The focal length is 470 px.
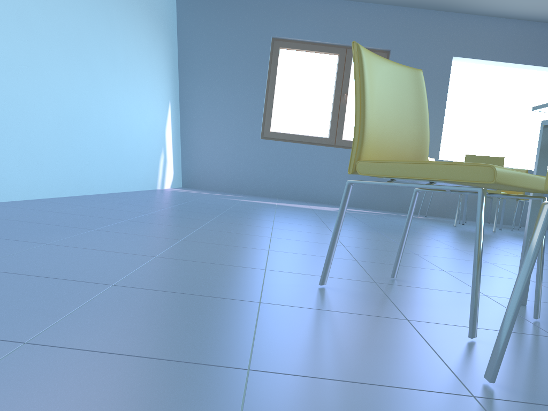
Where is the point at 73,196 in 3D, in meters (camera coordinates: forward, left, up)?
(3.20, 1.35, 0.06)

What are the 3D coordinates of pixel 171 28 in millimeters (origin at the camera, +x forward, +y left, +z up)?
(5550, 1198, 2068)

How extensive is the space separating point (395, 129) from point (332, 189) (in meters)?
4.55

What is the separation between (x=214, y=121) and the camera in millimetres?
5915

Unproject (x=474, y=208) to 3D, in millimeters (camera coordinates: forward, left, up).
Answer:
(5934, -2506, -37)

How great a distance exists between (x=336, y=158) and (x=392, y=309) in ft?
15.8

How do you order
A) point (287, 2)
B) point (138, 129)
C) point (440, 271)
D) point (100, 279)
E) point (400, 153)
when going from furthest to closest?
point (287, 2) > point (138, 129) > point (440, 271) > point (400, 153) > point (100, 279)

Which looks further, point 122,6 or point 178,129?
point 178,129

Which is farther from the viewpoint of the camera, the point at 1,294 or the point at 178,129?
the point at 178,129

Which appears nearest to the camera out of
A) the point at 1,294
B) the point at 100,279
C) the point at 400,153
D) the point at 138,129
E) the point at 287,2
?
the point at 1,294

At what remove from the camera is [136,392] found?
63cm

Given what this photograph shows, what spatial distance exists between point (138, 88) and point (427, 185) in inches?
142

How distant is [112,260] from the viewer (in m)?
1.39

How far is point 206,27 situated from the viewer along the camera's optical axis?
230 inches

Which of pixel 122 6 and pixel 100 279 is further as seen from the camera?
pixel 122 6

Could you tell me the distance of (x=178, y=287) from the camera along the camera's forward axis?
118 cm

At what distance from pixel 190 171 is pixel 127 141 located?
196cm

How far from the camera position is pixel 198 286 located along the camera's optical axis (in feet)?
3.99

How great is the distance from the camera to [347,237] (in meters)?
2.63

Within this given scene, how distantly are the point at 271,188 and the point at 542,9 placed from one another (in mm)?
3724

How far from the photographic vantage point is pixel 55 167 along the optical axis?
115 inches

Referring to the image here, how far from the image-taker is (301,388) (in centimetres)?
70

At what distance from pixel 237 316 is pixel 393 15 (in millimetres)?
5644
